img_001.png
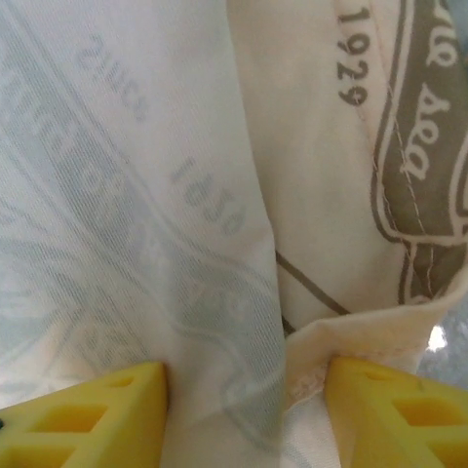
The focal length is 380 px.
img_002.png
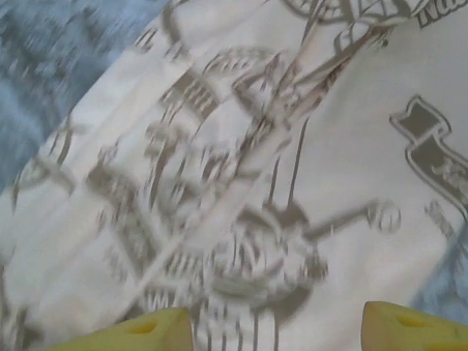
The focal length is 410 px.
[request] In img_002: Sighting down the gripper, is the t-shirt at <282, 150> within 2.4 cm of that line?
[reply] yes
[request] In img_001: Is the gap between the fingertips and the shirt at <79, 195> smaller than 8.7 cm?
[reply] yes
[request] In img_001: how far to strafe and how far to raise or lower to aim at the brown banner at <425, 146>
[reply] 3.7 cm right; 5.4 cm up
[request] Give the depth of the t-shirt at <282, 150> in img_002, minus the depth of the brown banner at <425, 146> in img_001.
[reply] 13.9 cm
